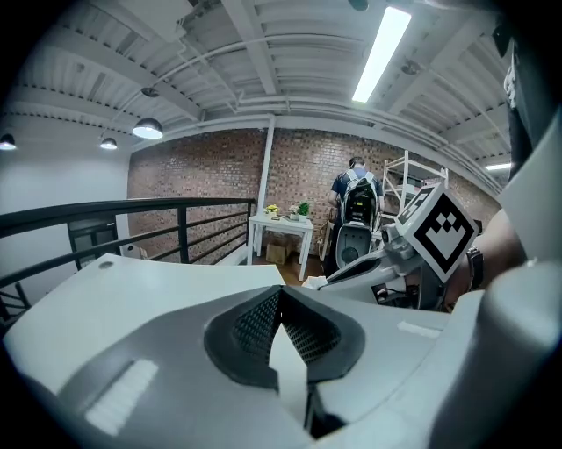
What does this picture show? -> A fisheye view from a gripper over a white surface shows a room with brick walls, a black railing, a small white table with plants, and a person wearing a backpack-like pack in the background.
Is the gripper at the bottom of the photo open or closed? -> Closed or nearly closed
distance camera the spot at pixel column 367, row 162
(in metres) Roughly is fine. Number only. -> 2.1
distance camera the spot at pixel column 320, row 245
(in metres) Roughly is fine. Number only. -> 2.4
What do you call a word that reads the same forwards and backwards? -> It is called a palindrome.
